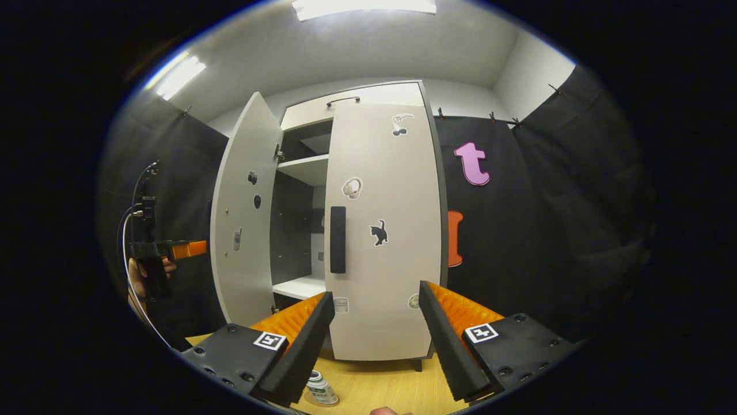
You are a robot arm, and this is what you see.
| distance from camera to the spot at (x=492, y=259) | 79 centimeters. |
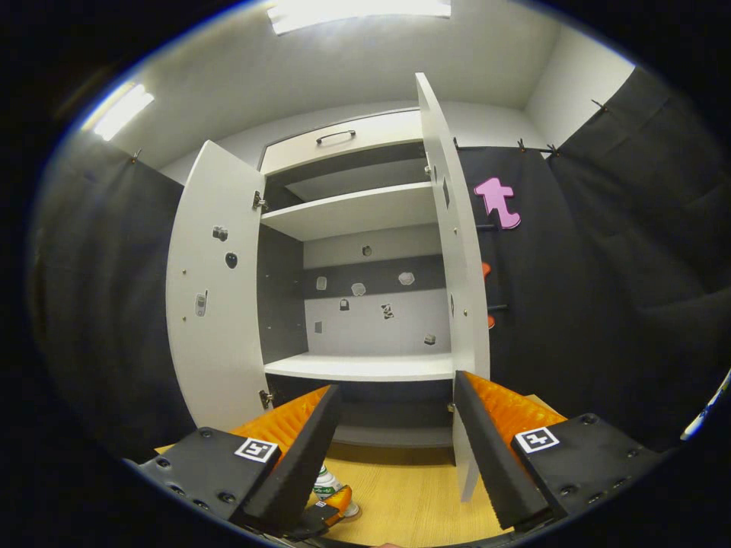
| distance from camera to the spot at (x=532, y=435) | 5 centimeters. |
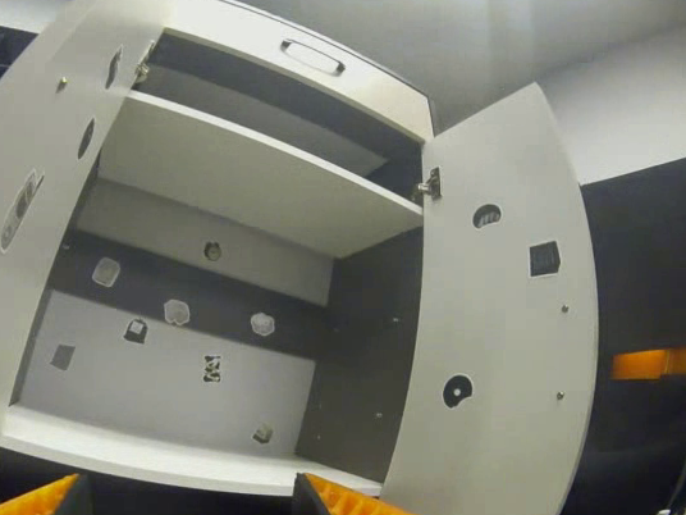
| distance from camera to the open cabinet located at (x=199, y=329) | 63 centimeters. |
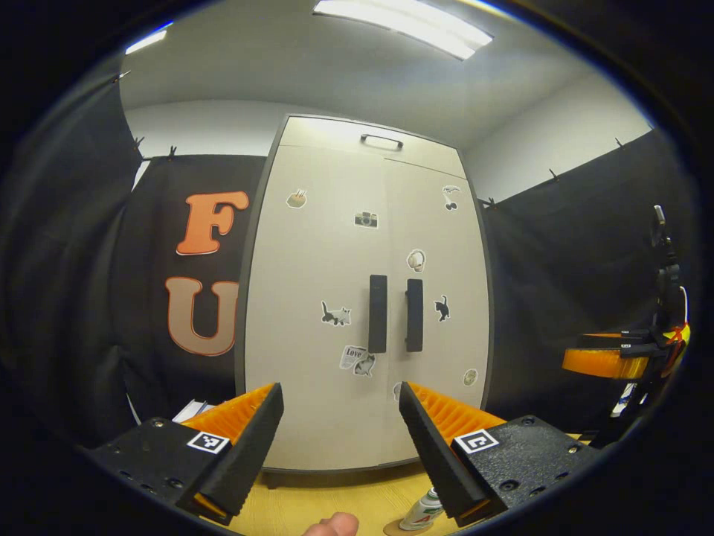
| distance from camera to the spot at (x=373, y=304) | 37 centimeters. |
